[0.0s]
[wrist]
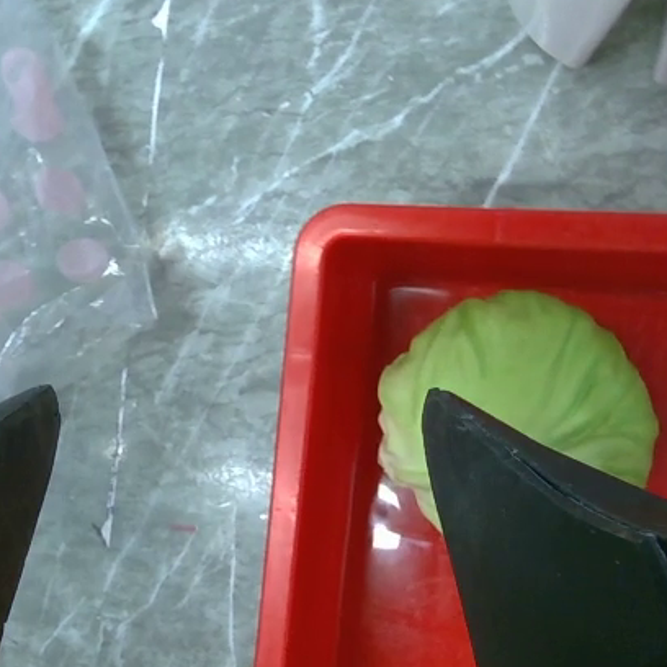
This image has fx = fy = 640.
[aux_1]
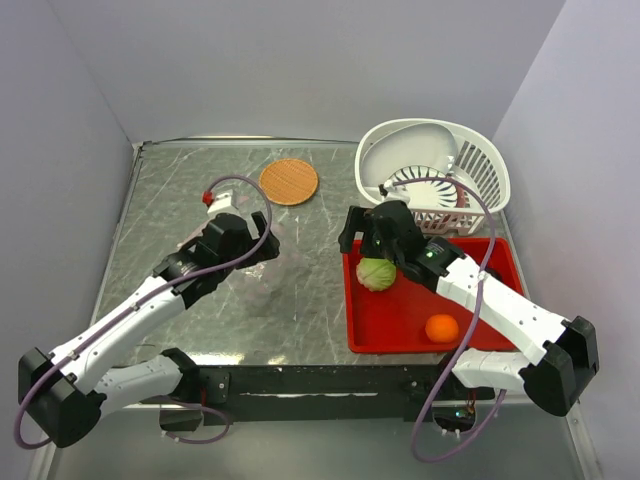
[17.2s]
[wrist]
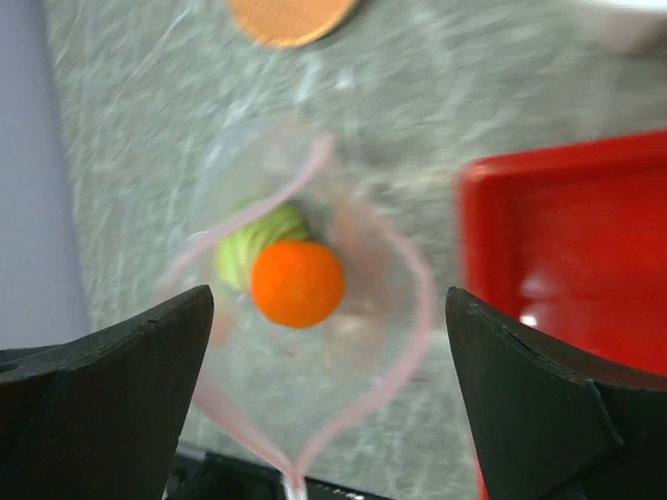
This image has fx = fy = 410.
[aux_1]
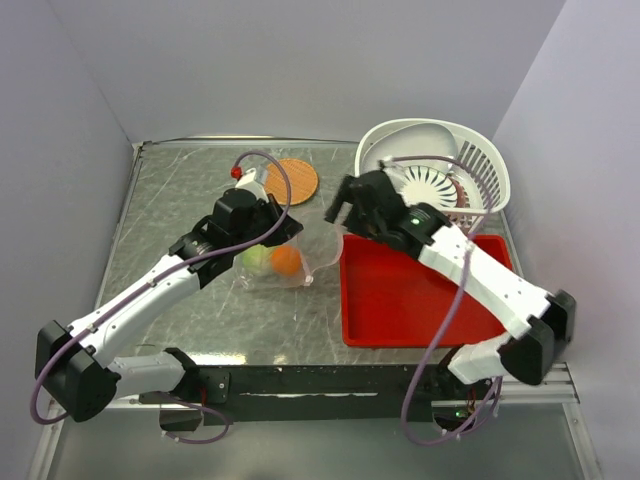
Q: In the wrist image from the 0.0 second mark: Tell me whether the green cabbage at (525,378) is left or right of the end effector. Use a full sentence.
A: To reach the green cabbage at (525,378), the hand has to go right.
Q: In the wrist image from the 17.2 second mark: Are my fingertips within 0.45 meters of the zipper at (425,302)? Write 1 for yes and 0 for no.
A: 1
